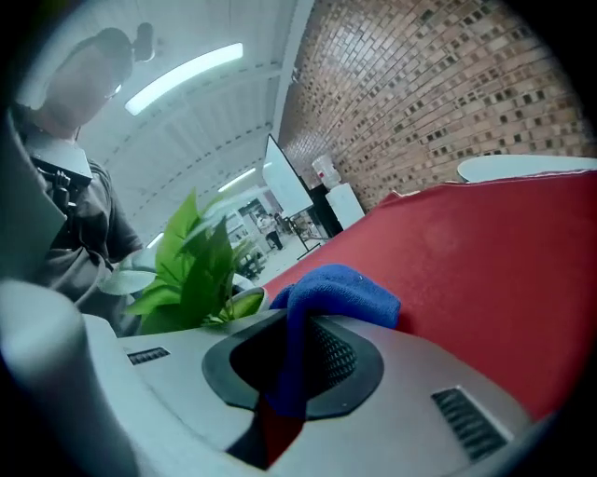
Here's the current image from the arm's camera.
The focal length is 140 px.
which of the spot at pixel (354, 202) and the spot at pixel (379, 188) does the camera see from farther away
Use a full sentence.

Comparing the spot at pixel (379, 188) and the spot at pixel (354, 202), the more distant object is the spot at pixel (354, 202).

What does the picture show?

It shows a gripper's view of a blue cloth on a red surface, with a green plant and a person nearby in a large room.

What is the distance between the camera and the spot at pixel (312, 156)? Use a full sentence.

The camera's distance to the spot at pixel (312, 156) comes out to 299cm.

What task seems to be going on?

The gripper seems to be handling a blue cloth over a red-covered table.

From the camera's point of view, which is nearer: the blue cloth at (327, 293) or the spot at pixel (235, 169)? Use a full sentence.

In this photo, of the blue cloth at (327, 293) and the spot at pixel (235, 169), the one closer to the camera is the blue cloth at (327, 293).

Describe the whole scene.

A tilted fisheye view shows a pale gripper with a dark opening at the bottom, a blue cloth at that opening, and a red-covered surface to the right. A leafy green plant and a person in dark clothing are on the left. Behind them is a room with a brick-patterned wall, bright ceiling lights and a large screen on a stand.

